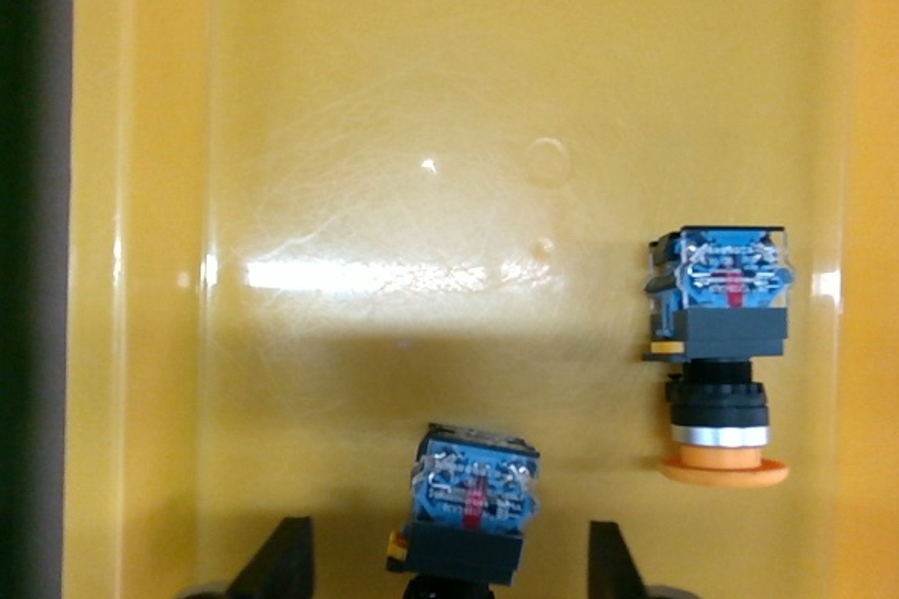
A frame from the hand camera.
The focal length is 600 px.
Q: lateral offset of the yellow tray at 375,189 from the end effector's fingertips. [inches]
left by 1.0 in
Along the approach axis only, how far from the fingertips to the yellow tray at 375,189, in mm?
about 38 mm
